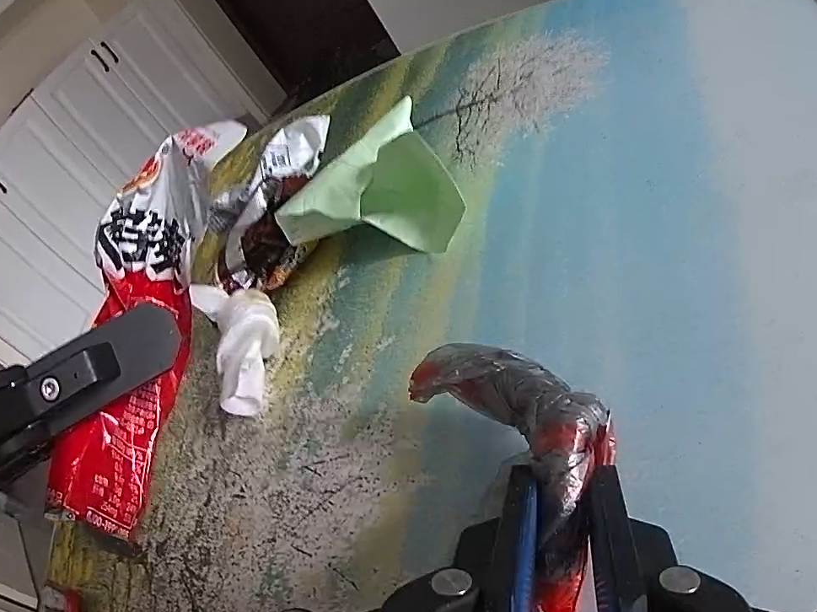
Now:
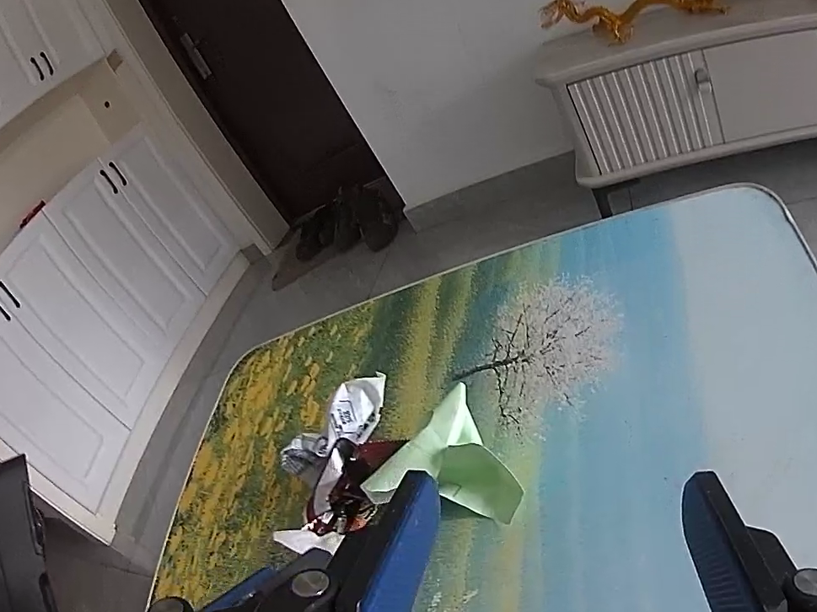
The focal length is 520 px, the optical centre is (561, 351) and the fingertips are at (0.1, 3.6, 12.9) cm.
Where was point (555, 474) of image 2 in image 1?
[508, 193]
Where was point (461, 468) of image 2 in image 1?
[394, 188]
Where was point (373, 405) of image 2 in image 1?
[312, 150]
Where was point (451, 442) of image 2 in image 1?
[385, 155]
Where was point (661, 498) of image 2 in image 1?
[640, 206]
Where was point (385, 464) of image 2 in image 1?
[304, 187]
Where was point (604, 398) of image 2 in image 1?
[579, 121]
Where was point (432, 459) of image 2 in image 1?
[358, 174]
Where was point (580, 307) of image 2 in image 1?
[561, 52]
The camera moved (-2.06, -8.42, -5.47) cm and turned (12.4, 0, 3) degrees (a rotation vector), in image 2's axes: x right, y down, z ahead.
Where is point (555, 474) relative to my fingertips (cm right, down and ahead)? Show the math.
Same point in image 1: (508, 193)
Lens distortion: small
Corrected for the turn = (508, 193) rotated by (-12.4, 0, -3) degrees = (505, 313)
Disparity in y = 313 - 474 = -161 px
Pixels from centre = 313 - 351 = -38 px
Depth = (focal length * move down - pixels from centre * move ahead) / disparity = (520 * (-8.42) - (-38) * (-5.47)) / (-161) = (-4378.4 - 207.86) / (-161) = -4586.26 / (-161) = 28.5 cm
Right of the camera = (x - centre x) * depth / focal length = (555 - 561) * 28.5 / 520 = -0.3 cm
Down from the camera = (y - centre y) * depth / focal length = (474 - 351) * 28.5 / 520 = 6.7 cm
From the fingertips = (right, down, depth) - fingertips = (-0.3, 6.7, 28.5) - (0.1, 3.6, 12.9) = (-0.4, 3.1, 15.6) cm
If I closed now, would that point be between the fingertips? no
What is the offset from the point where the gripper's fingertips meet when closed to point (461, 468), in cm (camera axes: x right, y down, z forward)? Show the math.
Same point in image 1: (394, 188)
Lens distortion: too large to triangulate
Estimated depth ~ 26.0 cm
Right of the camera ~ -5.2 cm
Down from the camera ~ 6.0 cm
From the fingertips = (right, down, depth) - fingertips = (-5.2, 6.0, 26.0) - (0.1, 3.6, 12.9) = (-5.3, 2.4, 13.1) cm
If I closed now, would that point be between the fingertips? no
